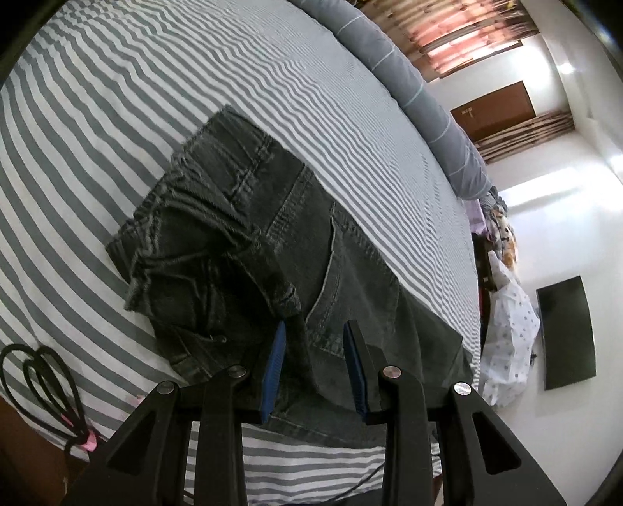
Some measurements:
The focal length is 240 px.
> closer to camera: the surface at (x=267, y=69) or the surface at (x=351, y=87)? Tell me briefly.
The nearer one is the surface at (x=267, y=69).
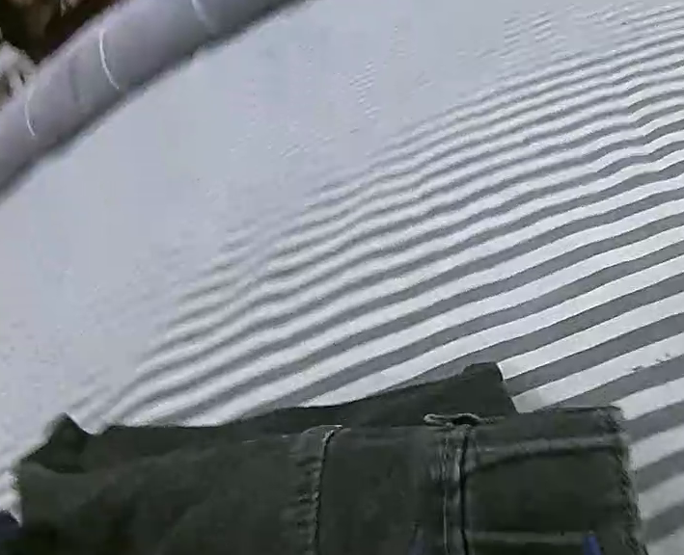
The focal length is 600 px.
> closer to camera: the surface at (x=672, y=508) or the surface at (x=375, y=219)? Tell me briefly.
The nearer one is the surface at (x=672, y=508).
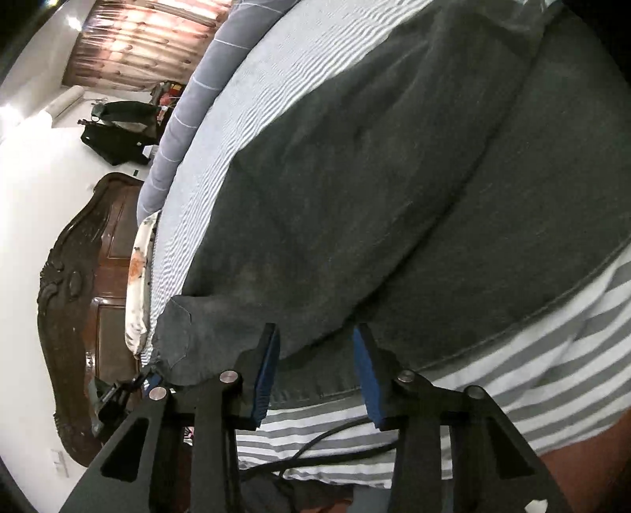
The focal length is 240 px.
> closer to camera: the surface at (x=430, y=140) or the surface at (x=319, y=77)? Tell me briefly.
The nearer one is the surface at (x=430, y=140).
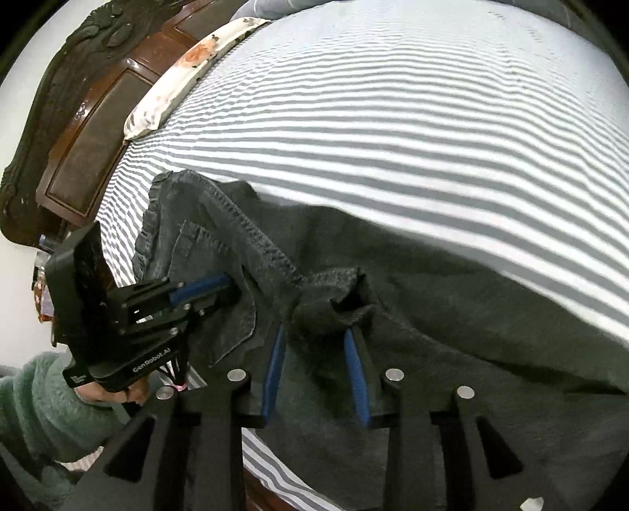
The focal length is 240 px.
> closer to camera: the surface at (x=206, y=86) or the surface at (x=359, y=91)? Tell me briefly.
The nearer one is the surface at (x=359, y=91).
